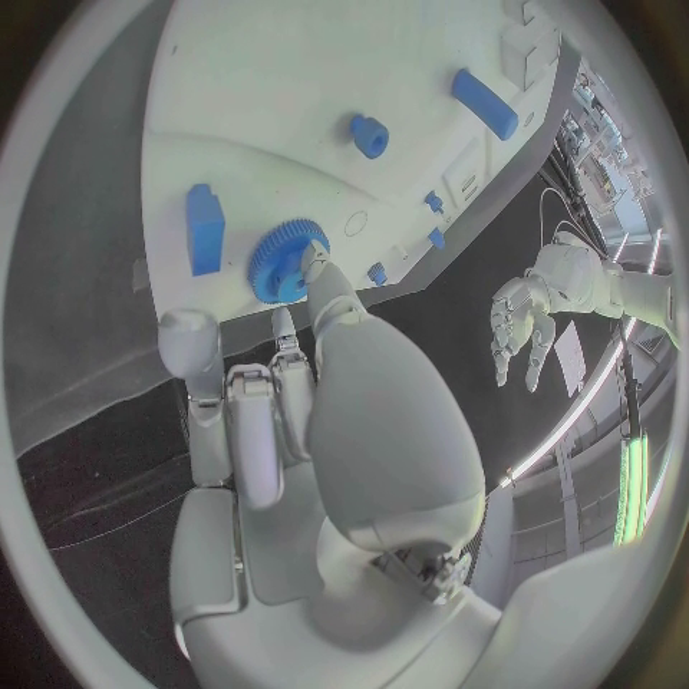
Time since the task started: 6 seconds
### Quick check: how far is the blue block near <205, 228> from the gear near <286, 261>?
Somewhere around 63 mm.

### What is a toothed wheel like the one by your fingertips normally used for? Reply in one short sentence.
It is normally used to pass turning motion from one part to another.

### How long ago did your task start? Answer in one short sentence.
The task started 6 seconds ago.

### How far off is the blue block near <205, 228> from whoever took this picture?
It's 54 mm away.

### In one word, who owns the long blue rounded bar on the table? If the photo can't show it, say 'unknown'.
Unknown

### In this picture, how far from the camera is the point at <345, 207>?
129 mm or so.

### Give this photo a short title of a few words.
Robot hand reaching for blue parts

